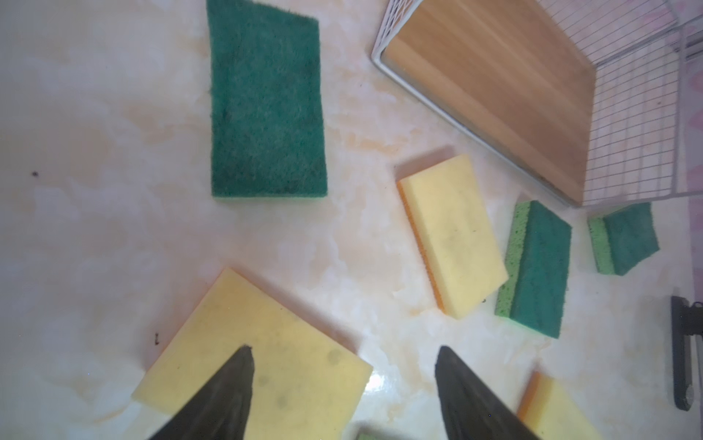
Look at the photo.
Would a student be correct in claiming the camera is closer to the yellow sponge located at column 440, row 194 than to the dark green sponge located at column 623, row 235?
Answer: yes
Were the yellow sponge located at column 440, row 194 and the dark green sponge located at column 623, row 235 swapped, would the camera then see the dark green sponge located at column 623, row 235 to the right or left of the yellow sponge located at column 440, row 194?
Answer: left
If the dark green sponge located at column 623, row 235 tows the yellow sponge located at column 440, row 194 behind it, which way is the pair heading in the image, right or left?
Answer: right
